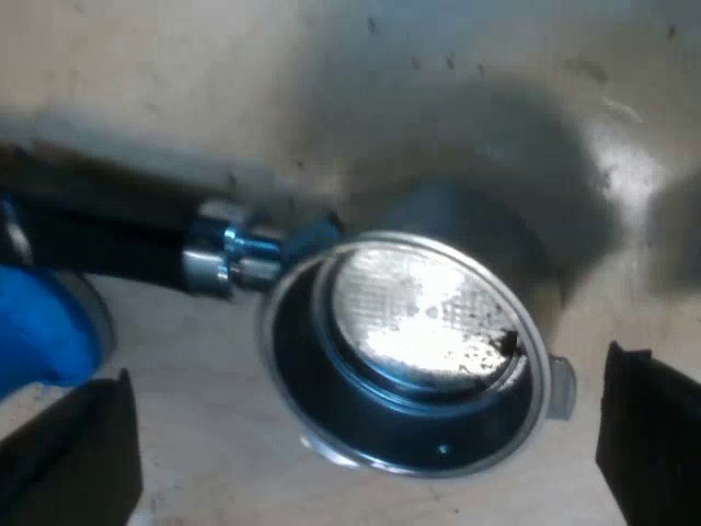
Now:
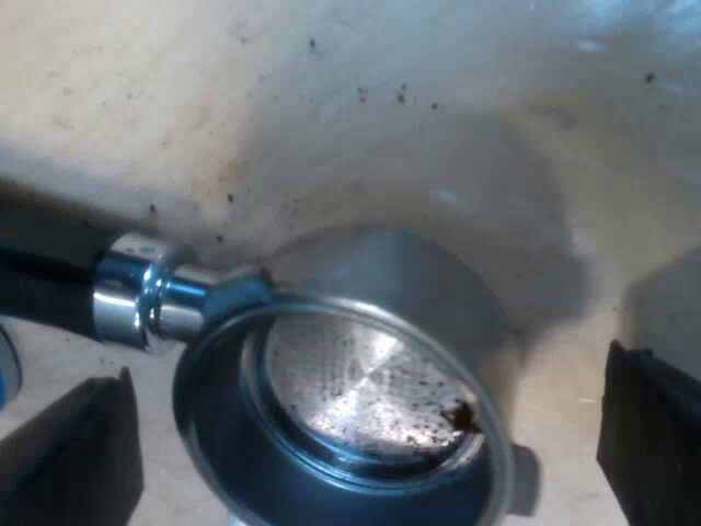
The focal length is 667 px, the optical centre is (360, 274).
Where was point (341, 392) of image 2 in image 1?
[399, 328]
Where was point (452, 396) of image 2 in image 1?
[499, 325]
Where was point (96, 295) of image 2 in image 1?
[188, 252]
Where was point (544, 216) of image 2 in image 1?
[580, 164]
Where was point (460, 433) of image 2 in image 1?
[506, 359]
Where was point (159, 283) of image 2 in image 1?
[240, 241]
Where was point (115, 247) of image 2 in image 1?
[203, 210]
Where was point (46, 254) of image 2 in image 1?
[145, 219]
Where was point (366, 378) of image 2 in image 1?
[422, 314]
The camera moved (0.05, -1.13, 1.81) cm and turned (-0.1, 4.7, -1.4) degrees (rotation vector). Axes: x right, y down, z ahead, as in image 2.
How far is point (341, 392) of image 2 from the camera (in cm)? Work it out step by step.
Same point in image 1: (399, 328)
Lens distortion: small
With the camera's turn undone = (399, 328) rotated by (0.1, -4.7, 1.4) degrees = (343, 327)
Disparity in y = 327 − 392 = -65 px
Pixels from centre = 327 − 274 = 53 px
Depth = (focal length × move down − pixels from centre × move ahead) / disparity = (667 × (-1.13) − 53 × 1.81) / (-65) = (-753.71 − 95.93) / (-65) = -849.64 / (-65) = 13.1 cm
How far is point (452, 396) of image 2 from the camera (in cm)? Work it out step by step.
Same point in image 1: (499, 325)
Lens distortion: small
With the camera's turn undone = (499, 325) rotated by (0.1, -4.7, 1.4) degrees = (441, 326)
Disparity in y = 326 − 396 = -70 px
Pixels from centre = 326 − 274 = 52 px
Depth = (focal length × move down − pixels from centre × move ahead) / disparity = (667 × (-1.13) − 52 × 1.81) / (-70) = (-753.71 − 94.12) / (-70) = -847.83 / (-70) = 12.1 cm
